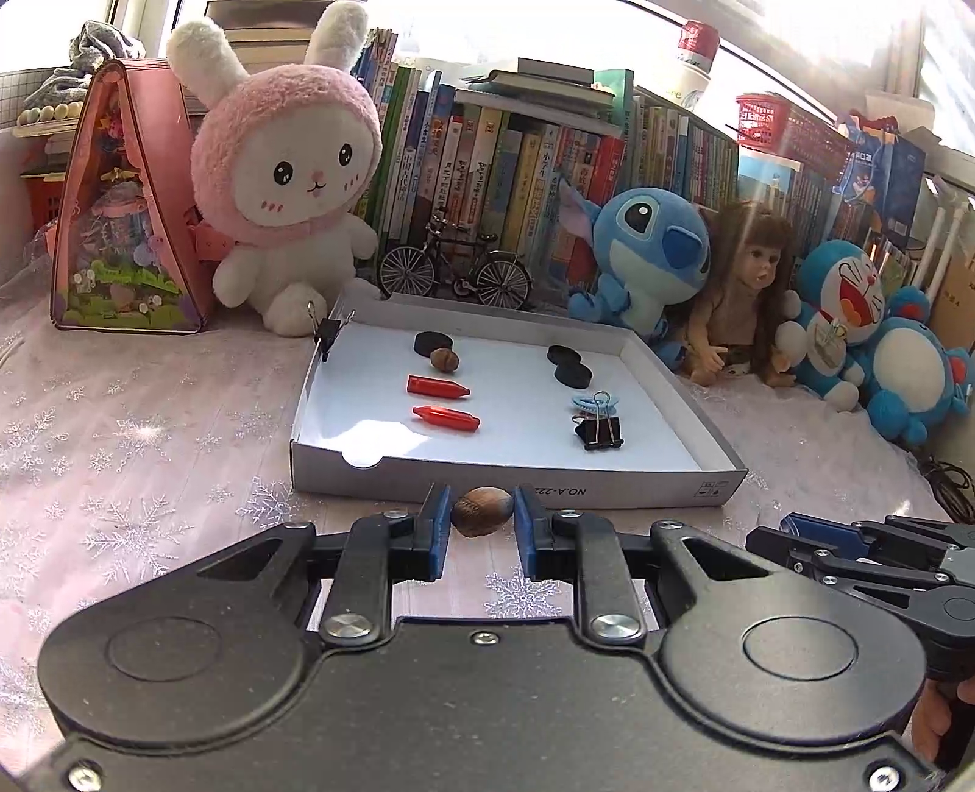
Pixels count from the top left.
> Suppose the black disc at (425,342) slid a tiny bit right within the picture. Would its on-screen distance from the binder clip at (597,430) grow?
no
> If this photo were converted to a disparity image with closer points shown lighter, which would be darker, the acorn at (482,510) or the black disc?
the black disc
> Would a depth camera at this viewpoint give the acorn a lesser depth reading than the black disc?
yes
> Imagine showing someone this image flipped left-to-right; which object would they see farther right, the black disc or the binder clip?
the black disc
